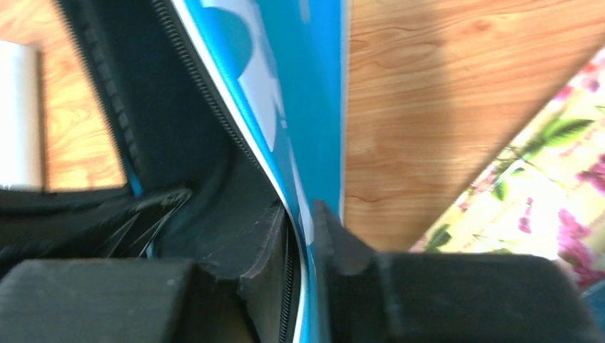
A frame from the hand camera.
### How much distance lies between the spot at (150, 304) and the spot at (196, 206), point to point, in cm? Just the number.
22.7

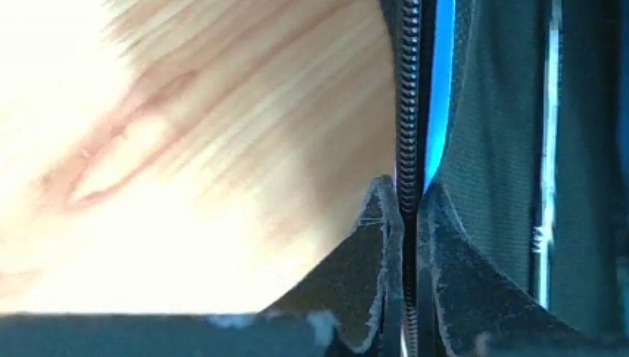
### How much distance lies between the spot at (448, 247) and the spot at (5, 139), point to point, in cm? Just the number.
12.6

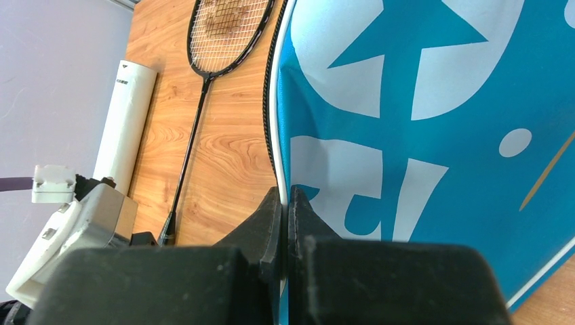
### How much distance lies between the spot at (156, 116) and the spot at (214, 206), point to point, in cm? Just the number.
26.0

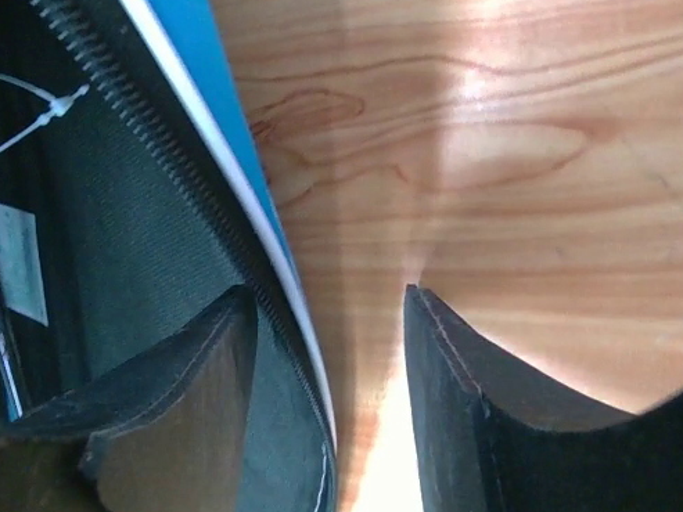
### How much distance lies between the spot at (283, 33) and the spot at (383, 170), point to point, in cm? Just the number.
4.3

